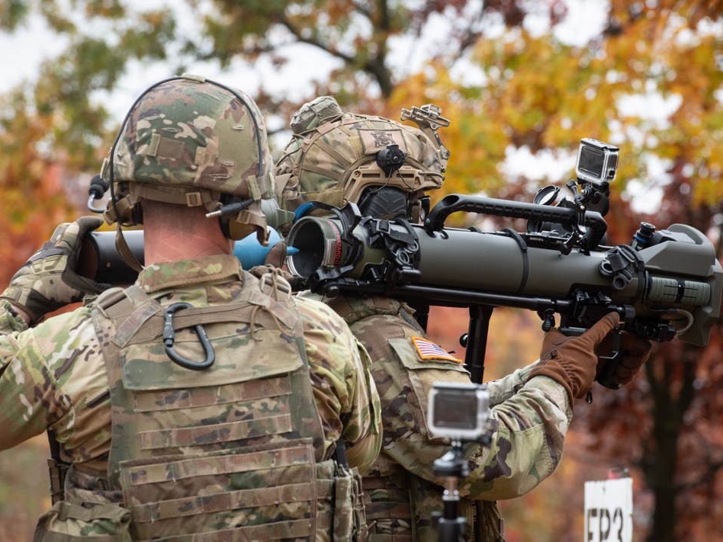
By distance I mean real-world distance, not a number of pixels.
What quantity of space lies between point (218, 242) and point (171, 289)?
0.29m

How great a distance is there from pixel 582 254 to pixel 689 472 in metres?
14.6

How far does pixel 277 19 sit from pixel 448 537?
18.4 metres

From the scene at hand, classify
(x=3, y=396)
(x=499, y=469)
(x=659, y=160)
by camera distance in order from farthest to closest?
(x=659, y=160) > (x=499, y=469) > (x=3, y=396)

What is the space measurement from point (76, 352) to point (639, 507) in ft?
83.4

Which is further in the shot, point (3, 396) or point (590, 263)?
point (590, 263)

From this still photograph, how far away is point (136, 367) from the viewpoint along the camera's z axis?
4907mm

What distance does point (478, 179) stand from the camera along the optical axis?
56.6 ft

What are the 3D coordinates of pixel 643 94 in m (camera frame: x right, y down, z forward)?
(2.47, -1.54, 16.59)

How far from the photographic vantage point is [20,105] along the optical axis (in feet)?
83.3

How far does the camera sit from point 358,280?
6441 millimetres

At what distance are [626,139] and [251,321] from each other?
38.4 feet

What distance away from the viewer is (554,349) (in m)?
7.15

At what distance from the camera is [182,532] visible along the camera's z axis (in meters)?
4.96

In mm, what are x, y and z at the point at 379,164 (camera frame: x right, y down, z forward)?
(69, -408, 7250)

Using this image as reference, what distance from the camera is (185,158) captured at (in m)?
5.29

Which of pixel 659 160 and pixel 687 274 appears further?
pixel 659 160

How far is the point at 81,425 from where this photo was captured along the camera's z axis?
16.2ft

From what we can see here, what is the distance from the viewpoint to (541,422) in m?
6.60

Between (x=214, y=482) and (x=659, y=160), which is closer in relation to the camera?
(x=214, y=482)

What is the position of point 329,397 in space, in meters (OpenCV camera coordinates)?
(-0.09, 0.36, 5.33)

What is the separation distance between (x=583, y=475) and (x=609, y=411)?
60.7 ft

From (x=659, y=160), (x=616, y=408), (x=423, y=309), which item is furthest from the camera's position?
(x=616, y=408)
